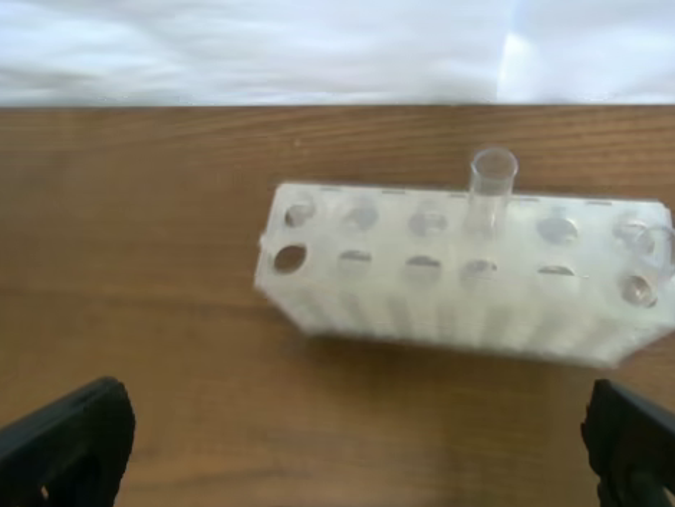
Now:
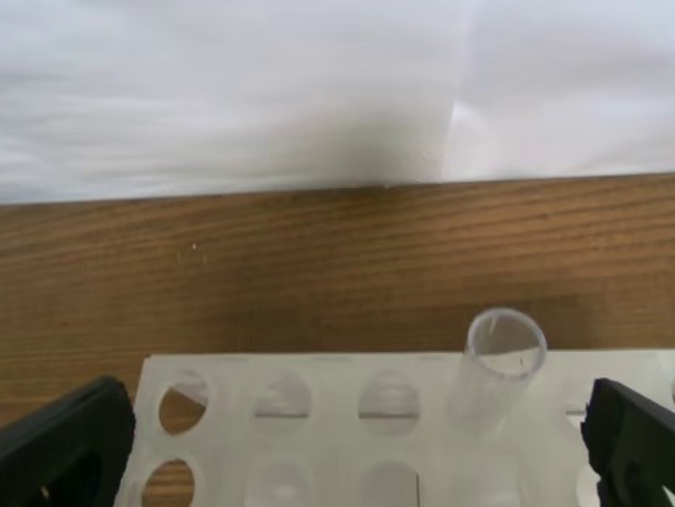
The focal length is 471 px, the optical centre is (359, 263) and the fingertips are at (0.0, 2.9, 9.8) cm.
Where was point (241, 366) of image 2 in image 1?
[337, 194]
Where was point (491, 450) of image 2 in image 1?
[487, 253]
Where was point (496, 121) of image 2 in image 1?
[539, 50]
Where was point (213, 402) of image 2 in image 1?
[318, 212]
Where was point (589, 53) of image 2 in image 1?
out of view
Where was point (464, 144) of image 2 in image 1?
[514, 70]
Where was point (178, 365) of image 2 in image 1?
[298, 190]
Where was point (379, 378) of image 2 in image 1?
[423, 208]
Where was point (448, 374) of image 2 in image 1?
[466, 206]
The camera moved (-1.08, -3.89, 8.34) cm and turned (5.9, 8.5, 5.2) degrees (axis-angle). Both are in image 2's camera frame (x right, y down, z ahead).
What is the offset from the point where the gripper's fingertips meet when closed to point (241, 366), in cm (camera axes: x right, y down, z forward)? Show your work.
In image 1: (337, 194)
Lens distortion: small
Without the rotation = (337, 194) rotated by (-5.9, -8.5, -5.2) degrees = (262, 248)
Shift in y = 248 - 366 = -118 px
Pixels from centre = 248 - 263 = -15 px
Depth = (focal length · move down - pixels from centre · move ahead) / shift = (471 · (-3.89) - (-15) · 8.34) / (-118) = (-1832.19 - (-125.1)) / (-118) = -1707.09 / (-118) = 14.5 cm
Right of the camera = (x - centre x) · depth / focal length = (241 - 359) · 14.5 / 471 = -3.6 cm
Down from the camera = (y - centre y) · depth / focal length = (366 - 263) · 14.5 / 471 = 3.2 cm
From the fingertips = (right, down, depth) - fingertips = (-3.6, 3.2, 14.5) - (0.0, 2.9, 9.8) = (-3.6, 0.3, 4.7) cm
Is that point where the fingertips would close? no
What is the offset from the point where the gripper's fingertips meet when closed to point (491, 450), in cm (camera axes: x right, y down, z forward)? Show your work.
In image 1: (487, 253)
Lens distortion: small
Without the rotation = (487, 253) rotated by (-5.9, -8.5, -5.2) degrees = (415, 293)
Shift in y = 293 - 450 = -157 px
Pixels from centre = 293 - 263 = 30 px
Depth = (focal length · move down - pixels from centre · move ahead) / shift = (471 · (-3.89) - 30 · 8.34) / (-157) = (-1832.19 - 250.2) / (-157) = -2082.39 / (-157) = 13.3 cm
Right of the camera = (x - centre x) · depth / focal length = (491 - 359) · 13.3 / 471 = 3.7 cm
Down from the camera = (y - centre y) · depth / focal length = (450 - 263) · 13.3 / 471 = 5.3 cm
From the fingertips = (right, down, depth) - fingertips = (3.7, 5.3, 13.3) - (0.0, 2.9, 9.8) = (3.7, 2.4, 3.5) cm
Is that point where the fingertips would close? no
